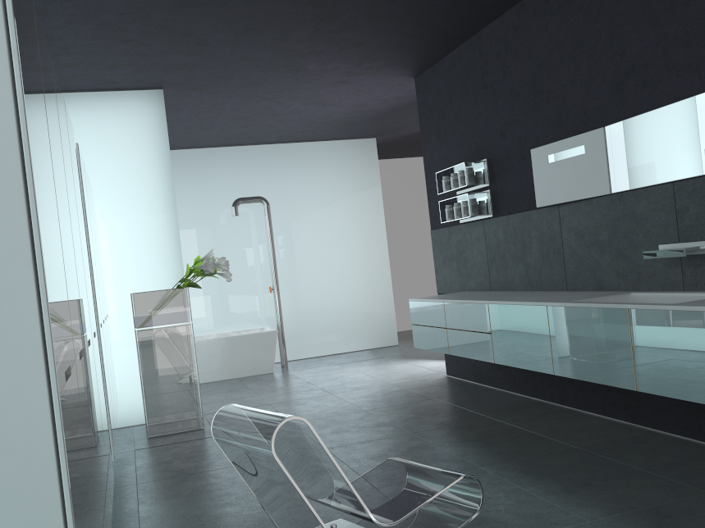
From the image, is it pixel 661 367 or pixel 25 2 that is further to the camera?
pixel 661 367

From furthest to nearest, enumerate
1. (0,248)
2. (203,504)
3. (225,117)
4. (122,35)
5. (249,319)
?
(249,319), (225,117), (122,35), (203,504), (0,248)

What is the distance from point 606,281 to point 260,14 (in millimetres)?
3712

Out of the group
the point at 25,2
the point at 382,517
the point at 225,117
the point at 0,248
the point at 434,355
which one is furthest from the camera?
the point at 434,355

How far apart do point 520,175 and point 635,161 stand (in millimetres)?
1685

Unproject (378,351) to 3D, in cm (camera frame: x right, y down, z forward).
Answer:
(45, 152, 1260)

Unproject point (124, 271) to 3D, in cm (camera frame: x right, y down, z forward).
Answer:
(-256, 9, 812)

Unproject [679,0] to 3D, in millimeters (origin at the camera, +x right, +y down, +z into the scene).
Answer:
(2209, -1779, 4997)

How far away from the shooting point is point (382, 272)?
13121 millimetres

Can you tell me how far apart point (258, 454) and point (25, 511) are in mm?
1573

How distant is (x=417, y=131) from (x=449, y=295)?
19.1ft

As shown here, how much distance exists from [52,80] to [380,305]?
33.7 ft

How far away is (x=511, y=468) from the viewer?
5.05 meters

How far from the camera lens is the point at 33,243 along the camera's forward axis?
193cm

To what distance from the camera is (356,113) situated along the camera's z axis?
11.0 m

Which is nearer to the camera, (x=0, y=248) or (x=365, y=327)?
(x=0, y=248)

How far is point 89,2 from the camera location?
566 centimetres

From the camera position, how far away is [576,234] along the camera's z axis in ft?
20.7

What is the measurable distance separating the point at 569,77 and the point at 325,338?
24.6 ft

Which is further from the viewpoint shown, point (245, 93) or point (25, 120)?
point (245, 93)

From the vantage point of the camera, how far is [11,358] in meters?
1.85

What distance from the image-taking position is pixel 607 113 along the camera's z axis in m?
5.81

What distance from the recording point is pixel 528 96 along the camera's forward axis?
6846 millimetres
